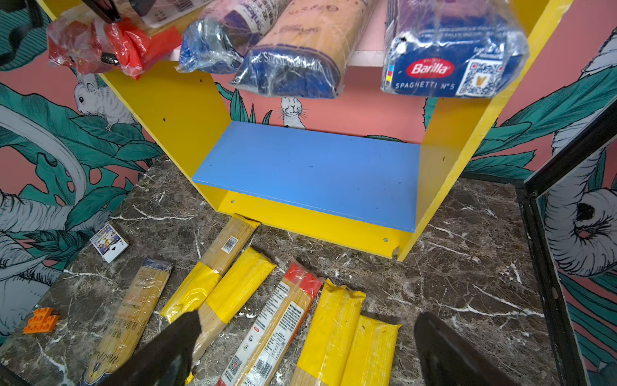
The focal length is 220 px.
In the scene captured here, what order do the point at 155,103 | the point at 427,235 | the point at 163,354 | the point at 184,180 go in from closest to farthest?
1. the point at 163,354
2. the point at 155,103
3. the point at 427,235
4. the point at 184,180

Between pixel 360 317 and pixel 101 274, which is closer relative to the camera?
pixel 360 317

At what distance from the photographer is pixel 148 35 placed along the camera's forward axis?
222mm

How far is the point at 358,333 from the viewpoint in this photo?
0.41 metres

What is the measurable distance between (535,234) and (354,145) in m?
0.48

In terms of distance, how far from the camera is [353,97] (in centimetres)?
56.0

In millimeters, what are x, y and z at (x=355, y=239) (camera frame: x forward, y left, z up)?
(522, -120, -93)

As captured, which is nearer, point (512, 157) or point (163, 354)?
point (163, 354)

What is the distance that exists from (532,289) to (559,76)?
1.256 ft

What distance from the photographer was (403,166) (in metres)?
0.45

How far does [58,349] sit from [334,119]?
834 millimetres

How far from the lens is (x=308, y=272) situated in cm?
47.3

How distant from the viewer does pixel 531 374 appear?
366mm

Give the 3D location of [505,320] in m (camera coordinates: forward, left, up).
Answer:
(0.409, -0.381, -0.216)

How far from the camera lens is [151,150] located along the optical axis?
2.689 feet

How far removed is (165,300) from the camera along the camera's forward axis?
19.97 inches

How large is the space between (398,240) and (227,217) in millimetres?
452
